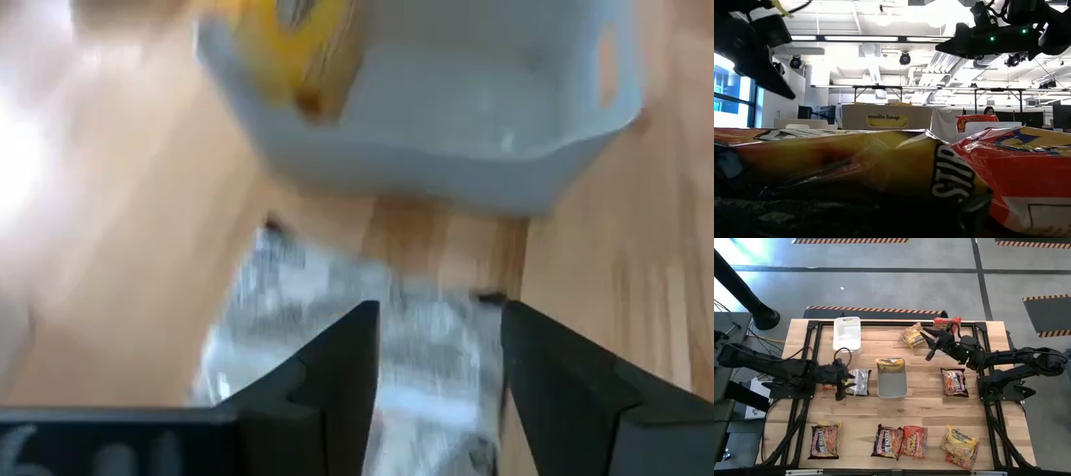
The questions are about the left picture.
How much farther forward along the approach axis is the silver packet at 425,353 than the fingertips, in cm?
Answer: 5.9
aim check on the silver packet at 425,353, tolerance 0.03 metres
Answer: No.
